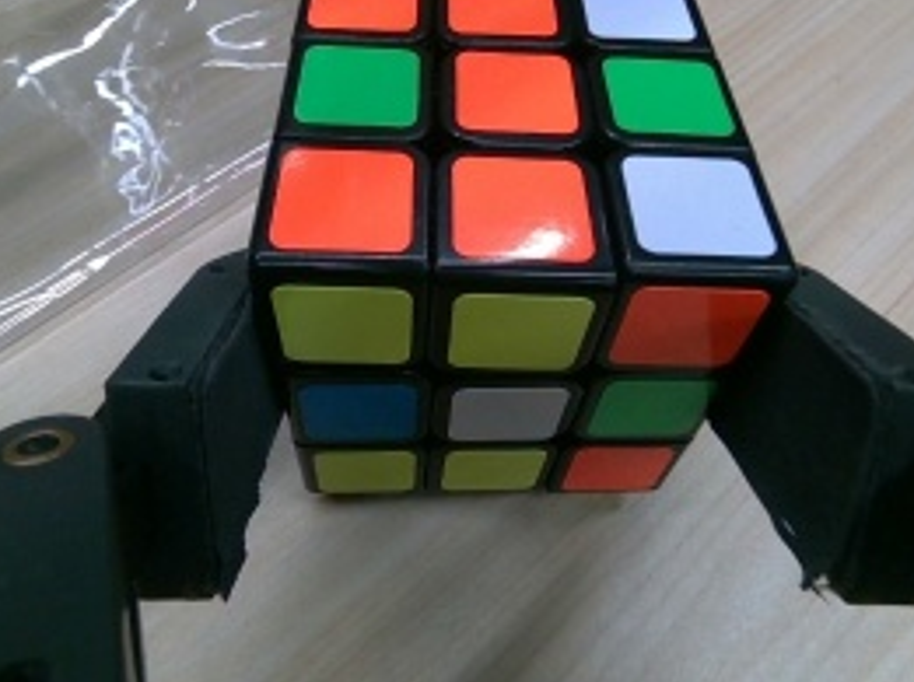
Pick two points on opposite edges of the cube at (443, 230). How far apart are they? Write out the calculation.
Real size ≈ 5.3 cm
Opposite edges: (253, 230), (782, 230)
Apparent size = 782 − 253 = 529 px
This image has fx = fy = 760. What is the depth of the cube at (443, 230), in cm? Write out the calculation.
Distance from the camera = focal length × real size / apparent size = 760 × 5.3 / 529 = 7.6 cm
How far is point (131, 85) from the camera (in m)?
0.170
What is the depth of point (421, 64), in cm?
8.6
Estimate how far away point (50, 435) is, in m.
0.063
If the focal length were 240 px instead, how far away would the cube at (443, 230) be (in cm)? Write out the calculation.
Distance from the camera = focal length × real size / apparent size = 240 × 5.3 / 529 = 2.4 cm
